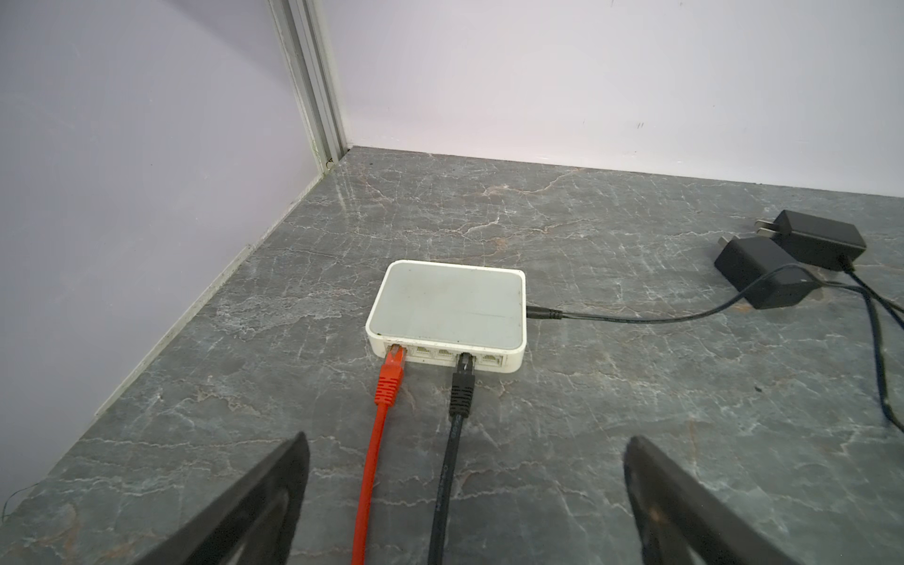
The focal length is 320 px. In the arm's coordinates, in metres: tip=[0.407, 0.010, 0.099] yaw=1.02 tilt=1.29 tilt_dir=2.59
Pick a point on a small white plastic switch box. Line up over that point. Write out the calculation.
Small white plastic switch box: at (447, 309)
Going straight down, the gripper lands at: (455, 533)
Error right in the picture ≈ -0.004 m
Error up in the picture ≈ 0.110 m
Picture right, in the arm's axes = (cos(yaw), sin(yaw)) = (cos(1.02), sin(1.02)) = (0.523, 0.852)
Picture up, in the arm's axes = (-sin(yaw), cos(yaw)) = (-0.852, 0.523)
Move = error right × picture right + error up × picture up = -0.004 × (0.523, 0.852) + 0.110 × (-0.852, 0.523) = (-0.096, 0.054) m
Goal = tip + move = (0.407, 0.010) + (-0.096, 0.054) = (0.311, 0.064) m
Length of the move = √((-0.096)² + 0.054²) = 0.110 m
Lined up already (within 0.02 m)? 0.110 ≥ 0.02, so no
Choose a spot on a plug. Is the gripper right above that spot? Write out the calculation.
Plug: at (824, 242)
Going straight down, the gripper lands at: (455, 533)
Error right in the picture ≈ 0.300 m
Error up in the picture ≈ 0.169 m
Picture right, in the arm's axes = (cos(yaw), sin(yaw)) = (cos(1.02), sin(1.02)) = (0.523, 0.852)
Picture up, in the arm's axes = (-sin(yaw), cos(yaw)) = (-0.852, 0.523)
Move = error right × picture right + error up × picture up = 0.300 × (0.523, 0.852) + 0.169 × (-0.852, 0.523) = (0.013, 0.344) m
Goal = tip + move = (0.407, 0.010) + (0.013, 0.344) = (0.420, 0.354) m
Length of the move = √(0.013² + 0.344²) = 0.344 m
Lined up (within 0.02 m)? 0.344 ≥ 0.02, so no
